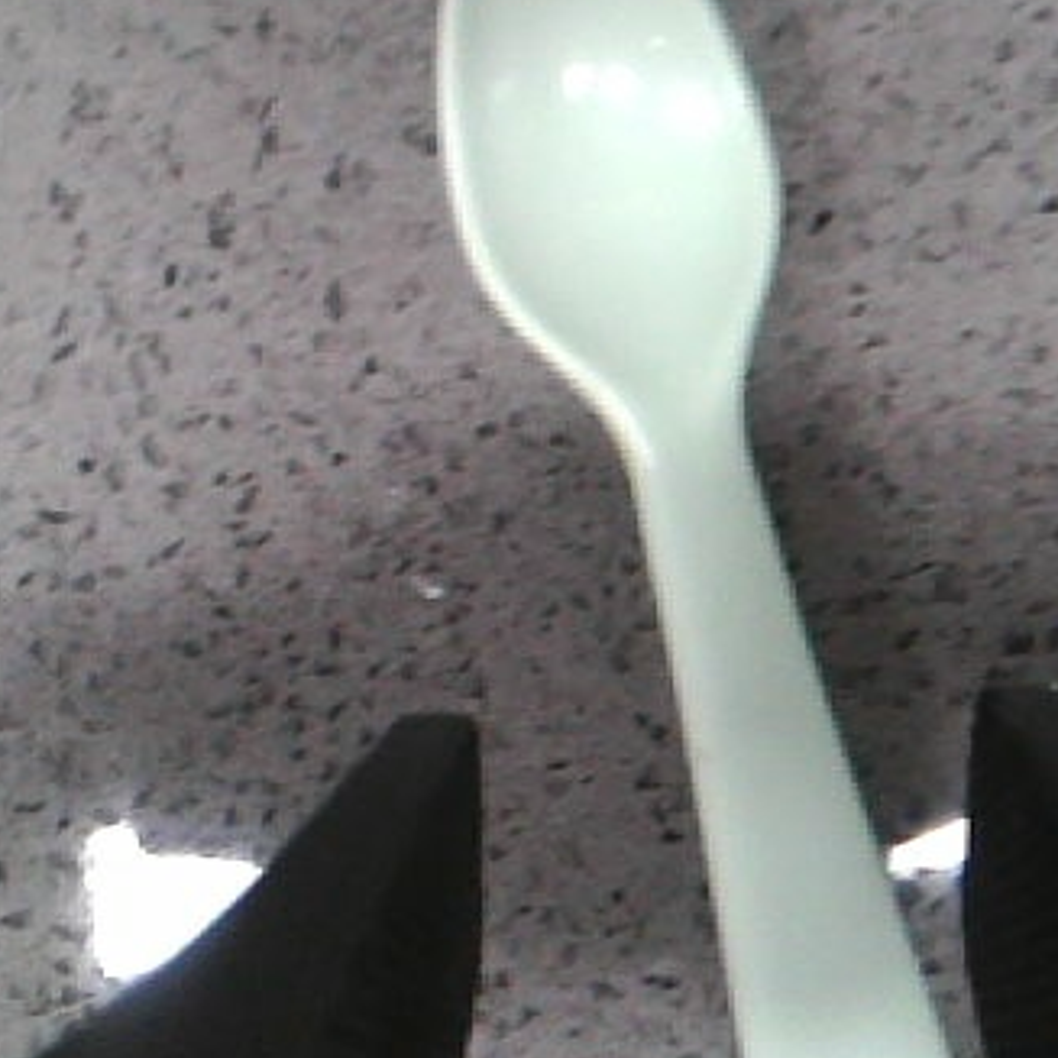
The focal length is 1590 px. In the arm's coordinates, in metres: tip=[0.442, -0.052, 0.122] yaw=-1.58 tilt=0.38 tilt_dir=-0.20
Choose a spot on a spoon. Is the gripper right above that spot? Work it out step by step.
Spoon: at (600, 114)
Going straight down, the gripper lands at: (685, 693)
Gap right in the image ≈ -0.010 m
Gap up in the image ≈ 0.059 m
Image right, in the arm's axes = (cos(yaw), sin(yaw)) = (cos(-1.58), sin(-1.58)) = (-0.009, -1.000)
Image up, in the arm's axes = (-sin(yaw), cos(yaw)) = (1.000, -0.009)
Move = gap right × image right + gap up × image up = -0.010 × (-0.009, -1.000) + 0.059 × (1.000, -0.009) = (0.059, 0.009) m
New position = tip + move = (0.442, -0.052) + (0.059, 0.009) = (0.501, -0.043) m
Distance to move = √(0.059² + 0.009²) = 0.060 m
Lined up (within 0.02 m)? 0.060 ≥ 0.02, so no
